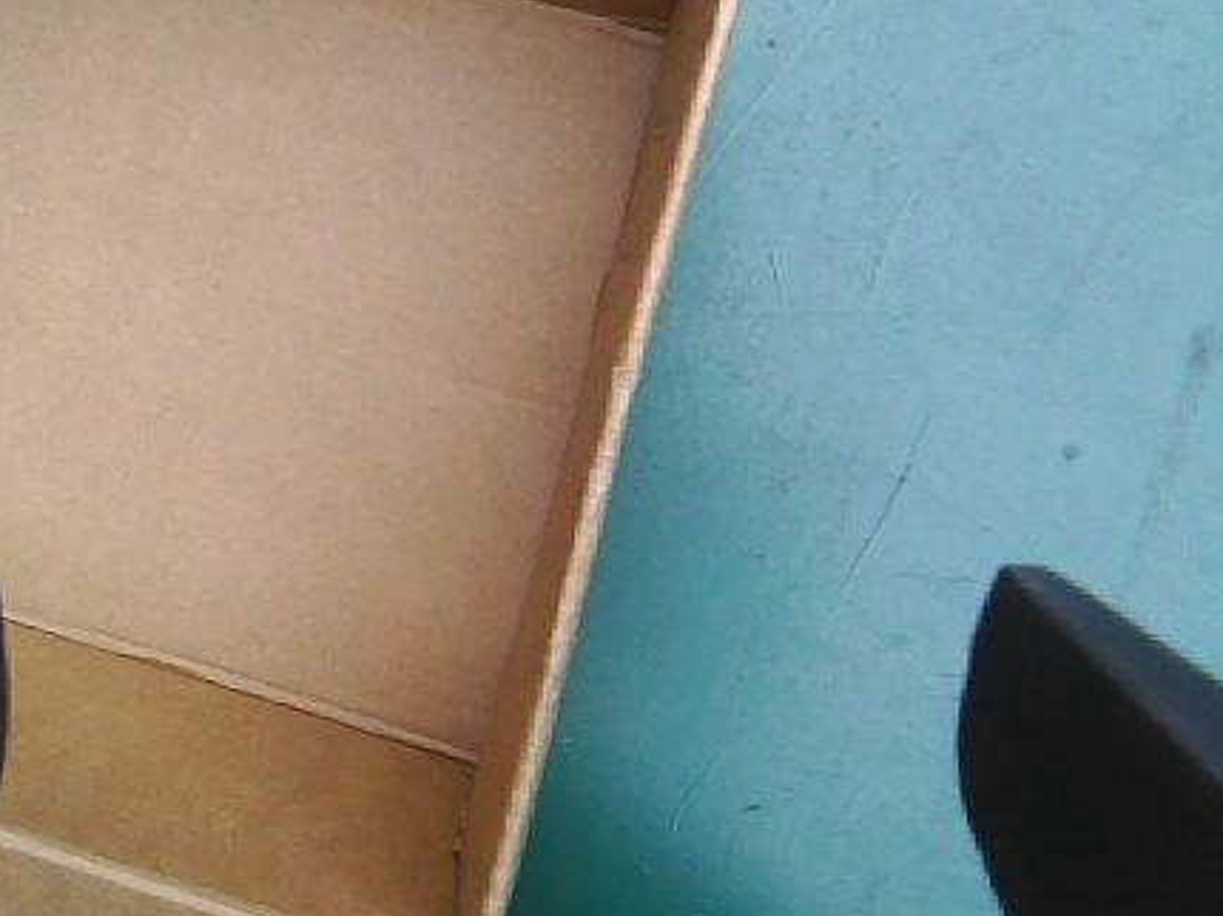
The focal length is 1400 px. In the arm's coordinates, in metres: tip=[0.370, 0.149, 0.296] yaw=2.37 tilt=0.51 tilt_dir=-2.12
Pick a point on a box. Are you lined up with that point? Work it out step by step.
Box: pixel (194, 251)
Where the gripper would land: (581, 544)
Error right in the picture ≈ -0.094 m
Error up in the picture ≈ 0.068 m
Picture right, in the arm's axes = (cos(yaw), sin(yaw)) = (cos(2.37), sin(2.37)) = (-0.717, 0.697)
Picture up, in the arm's axes = (-sin(yaw), cos(yaw)) = (-0.697, -0.717)
Move = error right × picture right + error up × picture up = -0.094 × (-0.717, 0.697) + 0.068 × (-0.697, -0.717) = (0.020, -0.114) m
Goal = tip + move = (0.370, 0.149) + (0.020, -0.114) = (0.390, 0.035) m
Distance to move = √(0.020² + (-0.114)²) = 0.116 m
Lined up (within 0.02 m)? 0.116 ≥ 0.02, so no
